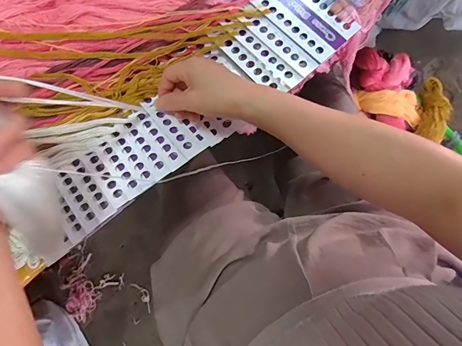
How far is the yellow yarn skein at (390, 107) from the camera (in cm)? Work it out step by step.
Edges: (353, 93), (419, 113)
Physical size: about 18.3 cm
Size in the image = sqrt((419 - 353)^2 + (113 - 93)^2) = 69 px
Focal length: about 330 px
Depth = focal length * physical size / size in the image = 330 * 18.3 / 69 = 87.5 cm
